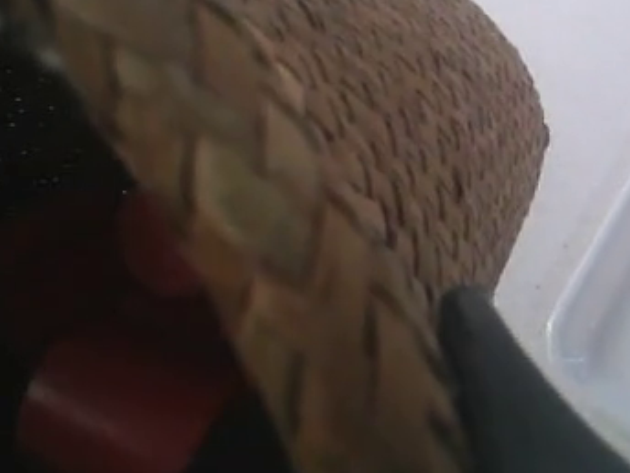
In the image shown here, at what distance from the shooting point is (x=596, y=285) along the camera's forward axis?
41.4cm

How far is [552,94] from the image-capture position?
45.6cm

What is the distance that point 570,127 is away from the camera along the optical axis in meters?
0.446

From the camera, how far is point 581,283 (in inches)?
16.41

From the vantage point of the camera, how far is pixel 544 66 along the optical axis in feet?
1.516

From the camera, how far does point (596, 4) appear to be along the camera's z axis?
467 mm
